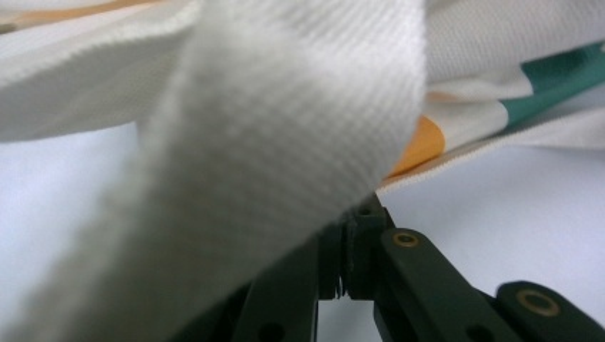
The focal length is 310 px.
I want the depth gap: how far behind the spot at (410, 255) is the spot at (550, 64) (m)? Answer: 0.082
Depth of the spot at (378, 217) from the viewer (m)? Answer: 0.084
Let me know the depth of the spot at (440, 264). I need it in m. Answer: 0.067
